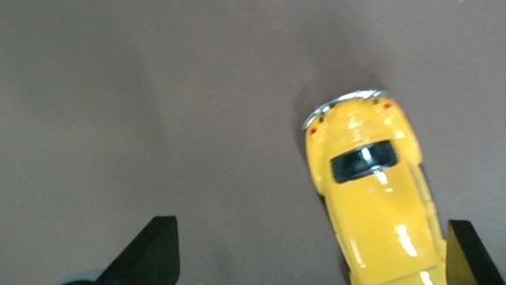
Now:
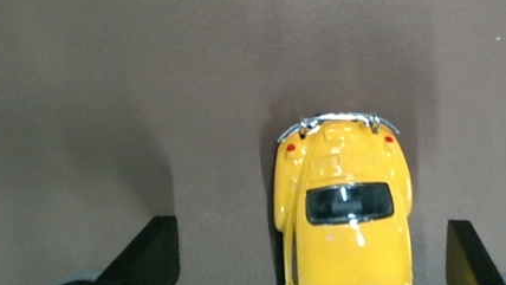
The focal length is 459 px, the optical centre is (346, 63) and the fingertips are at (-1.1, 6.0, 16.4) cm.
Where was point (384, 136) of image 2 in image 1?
[384, 104]
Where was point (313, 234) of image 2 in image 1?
[341, 190]
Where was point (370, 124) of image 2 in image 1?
[372, 97]
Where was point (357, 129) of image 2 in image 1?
[362, 103]
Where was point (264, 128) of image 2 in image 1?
[293, 123]
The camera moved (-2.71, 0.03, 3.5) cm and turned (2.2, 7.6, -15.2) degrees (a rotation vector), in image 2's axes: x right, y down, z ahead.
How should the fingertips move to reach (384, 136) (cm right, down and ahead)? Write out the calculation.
Same point in image 1: (384, 104)
Lens distortion: small
With the camera's turn undone = (384, 104) rotated by (-2.2, -7.6, 15.2) degrees = (309, 122)
Parallax in x = 309 − 384 = -75 px
Pixels from centre = 309 − 346 = -37 px
Depth = (focal length × move right − pixels from centre × move ahead) / parallax = (459 × (-2.71) − (-37) × 3.5) / (-75) = (-1243.89 − (-129.5)) / (-75) = -1114.39 / (-75) = 14.9 cm
Right of the camera = (x − centre x) × depth / focal length = (384 − 346) × 14.9 / 459 = 1.2 cm
Down from the camera = (y − centre y) × depth / focal length = (136 − 63) × 14.9 / 459 = 2.4 cm
From the fingertips = (right, down, depth) − fingertips = (1.2, 2.4, 14.9) − (-1.1, 6.0, 16.4) = (2.3, -3.6, -1.5) cm
Between the fingers? no
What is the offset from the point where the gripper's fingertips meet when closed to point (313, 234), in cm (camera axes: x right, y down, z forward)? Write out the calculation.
Same point in image 1: (341, 190)
Lens distortion: small
With the camera's turn undone = (341, 190) rotated by (-2.2, -7.6, 15.2) degrees = (243, 197)
Parallax in x = 243 − 313 = -70 px
Pixels from centre = 243 − 346 = -103 px
Depth = (focal length × move right − pixels from centre × move ahead) / parallax = (459 × (-2.71) − (-103) × 3.5) / (-70) = (-1243.89 − (-360.5)) / (-70) = -883.39 / (-70) = 12.6 cm
Right of the camera = (x − centre x) × depth / focal length = (313 − 346) × 12.6 / 459 = -0.9 cm
Down from the camera = (y − centre y) × depth / focal length = (234 − 63) × 12.6 / 459 = 4.7 cm
From the fingertips = (right, down, depth) − fingertips = (-0.9, 4.7, 12.6) − (-1.1, 6.0, 16.4) = (0.2, -1.3, -3.8) cm
Between the fingers? maybe
